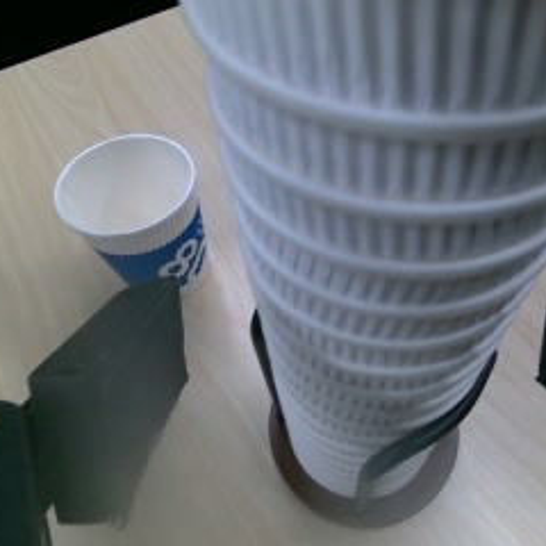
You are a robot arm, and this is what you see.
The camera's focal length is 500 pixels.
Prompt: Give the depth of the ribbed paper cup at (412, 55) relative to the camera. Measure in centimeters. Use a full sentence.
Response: The camera is separated from the ribbed paper cup at (412, 55) by 6.1 cm.

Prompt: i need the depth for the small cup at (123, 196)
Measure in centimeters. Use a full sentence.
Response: From the lens, the small cup at (123, 196) is about 31.5 cm away.

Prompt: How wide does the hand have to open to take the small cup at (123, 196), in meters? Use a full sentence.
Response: The breadth of the small cup at (123, 196) is about 0.100 m.

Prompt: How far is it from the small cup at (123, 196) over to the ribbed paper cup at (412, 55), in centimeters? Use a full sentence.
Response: The distance separating the small cup at (123, 196) and the ribbed paper cup at (412, 55) is roughly 28.9 cm.

